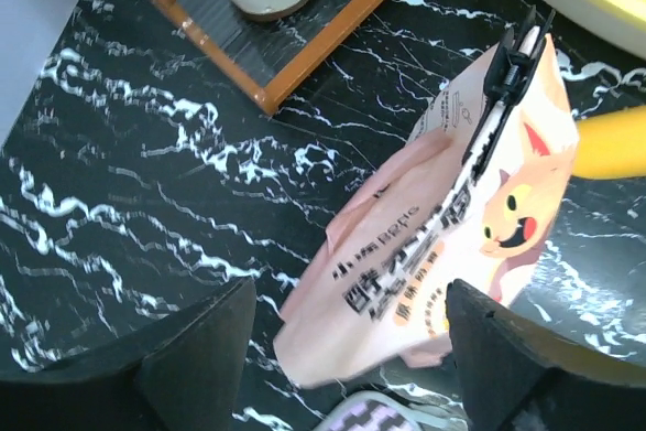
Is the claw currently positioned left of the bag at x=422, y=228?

yes

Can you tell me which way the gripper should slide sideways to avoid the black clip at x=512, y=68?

left

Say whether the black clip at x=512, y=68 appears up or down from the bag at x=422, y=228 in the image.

up

